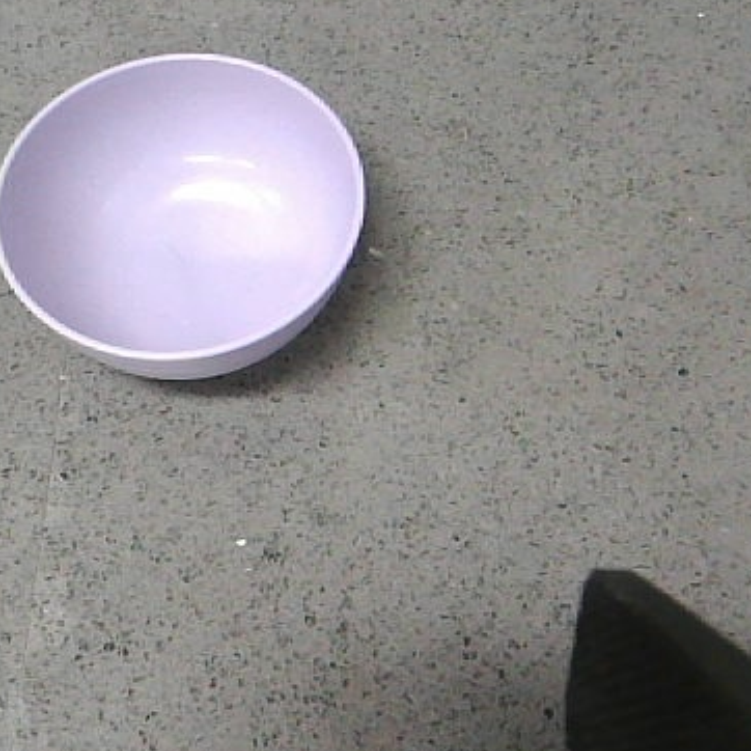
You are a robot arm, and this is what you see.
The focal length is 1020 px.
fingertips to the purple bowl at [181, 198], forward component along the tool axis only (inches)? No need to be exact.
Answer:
13
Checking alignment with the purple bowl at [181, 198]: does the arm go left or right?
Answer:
left
